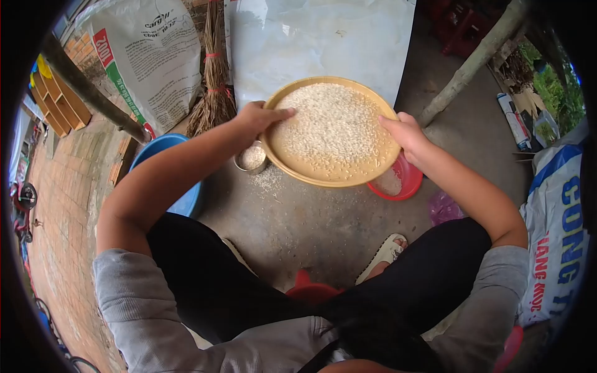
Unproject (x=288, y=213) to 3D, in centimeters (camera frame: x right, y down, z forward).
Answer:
(-5.2, 9.9, 67.6)

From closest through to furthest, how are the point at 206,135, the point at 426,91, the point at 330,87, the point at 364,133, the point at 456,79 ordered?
the point at 206,135 → the point at 364,133 → the point at 330,87 → the point at 456,79 → the point at 426,91

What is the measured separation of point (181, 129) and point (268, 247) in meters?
0.659

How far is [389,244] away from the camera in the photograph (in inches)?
23.55

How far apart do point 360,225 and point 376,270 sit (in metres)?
0.179

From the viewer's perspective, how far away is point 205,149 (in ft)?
0.802

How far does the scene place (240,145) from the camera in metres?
0.296

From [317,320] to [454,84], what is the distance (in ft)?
2.826

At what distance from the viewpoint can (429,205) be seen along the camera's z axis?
680mm

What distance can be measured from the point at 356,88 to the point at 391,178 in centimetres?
42.7

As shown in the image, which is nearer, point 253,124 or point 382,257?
point 253,124

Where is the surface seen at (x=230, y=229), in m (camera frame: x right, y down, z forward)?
(-0.266, 0.162, 0.658)

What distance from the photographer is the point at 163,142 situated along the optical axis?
0.592m

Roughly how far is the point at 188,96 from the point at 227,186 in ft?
1.541

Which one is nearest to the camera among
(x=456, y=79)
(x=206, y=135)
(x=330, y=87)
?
(x=206, y=135)

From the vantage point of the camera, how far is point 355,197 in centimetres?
69.0

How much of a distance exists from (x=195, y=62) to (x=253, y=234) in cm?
73.8

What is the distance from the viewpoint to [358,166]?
0.311 meters

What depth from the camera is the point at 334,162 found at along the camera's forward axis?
12.42 inches

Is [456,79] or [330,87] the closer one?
[330,87]

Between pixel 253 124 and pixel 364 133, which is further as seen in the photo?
pixel 364 133

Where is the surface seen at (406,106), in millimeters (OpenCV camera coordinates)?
(533, -406, 826)

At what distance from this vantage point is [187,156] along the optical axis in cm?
22.5
